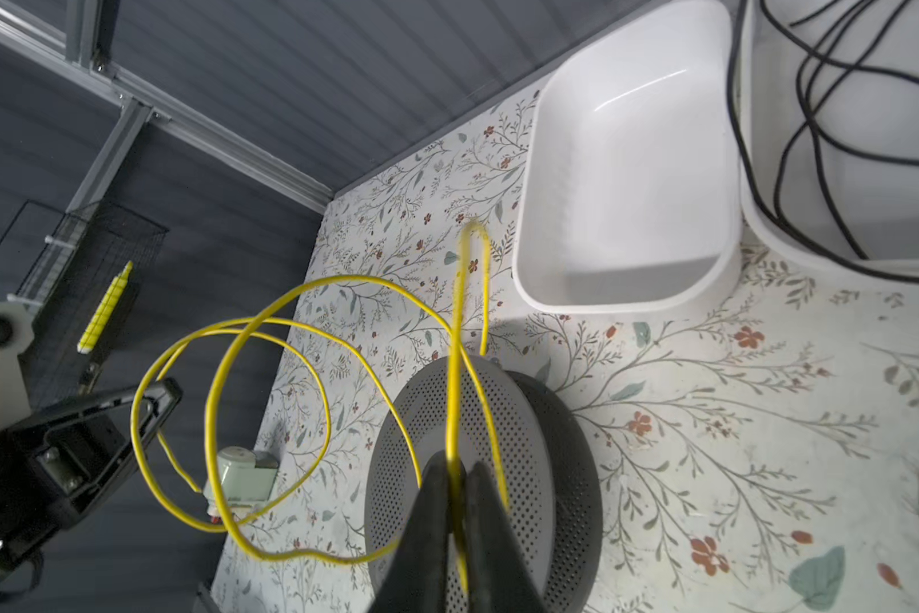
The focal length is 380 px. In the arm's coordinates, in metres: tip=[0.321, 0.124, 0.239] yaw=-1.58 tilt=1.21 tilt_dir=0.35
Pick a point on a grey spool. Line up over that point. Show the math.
Grey spool: pixel (549, 469)
Where the gripper would land: (710, 515)
Gap right in the picture ≈ -0.070 m
Gap up in the picture ≈ 0.025 m
Picture right, in the arm's axes = (cos(yaw), sin(yaw)) = (cos(-1.58), sin(-1.58)) = (-0.009, -1.000)
Picture up, in the arm's axes = (-sin(yaw), cos(yaw)) = (1.000, -0.009)
Move = gap right × picture right + gap up × picture up = -0.070 × (-0.009, -1.000) + 0.025 × (1.000, -0.009) = (0.026, 0.070) m
New position = tip + move = (0.321, 0.124) + (0.026, 0.070) = (0.347, 0.194) m
Length of the move = √(0.026² + 0.070²) = 0.075 m
Lined up before the move (within 0.02 m)? 0.075 ≥ 0.02, so no
